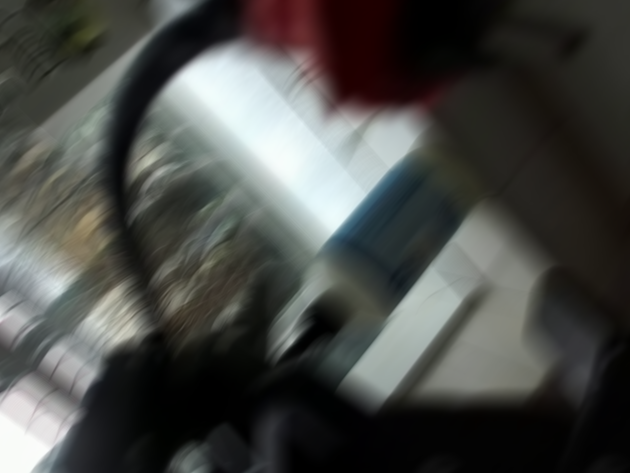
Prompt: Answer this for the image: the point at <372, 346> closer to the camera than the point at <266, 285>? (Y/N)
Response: N.

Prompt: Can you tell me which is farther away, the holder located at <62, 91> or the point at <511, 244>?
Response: The holder located at <62, 91>.

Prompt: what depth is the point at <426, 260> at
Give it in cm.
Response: 32.7 centimetres.

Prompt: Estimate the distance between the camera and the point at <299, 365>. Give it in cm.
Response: 9.7 centimetres.

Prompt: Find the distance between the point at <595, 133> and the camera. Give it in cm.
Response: 35.3 centimetres.

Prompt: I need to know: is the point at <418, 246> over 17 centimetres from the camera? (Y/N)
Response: Y.

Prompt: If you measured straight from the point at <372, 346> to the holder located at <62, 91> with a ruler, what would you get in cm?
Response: 40.5 centimetres.

